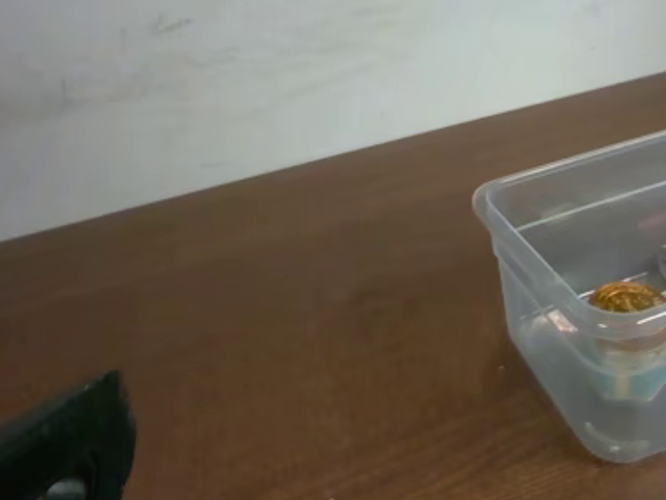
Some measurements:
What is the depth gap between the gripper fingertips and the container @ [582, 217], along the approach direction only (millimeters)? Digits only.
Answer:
244
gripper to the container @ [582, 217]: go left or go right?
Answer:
right
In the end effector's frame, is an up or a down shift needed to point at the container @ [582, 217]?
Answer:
down
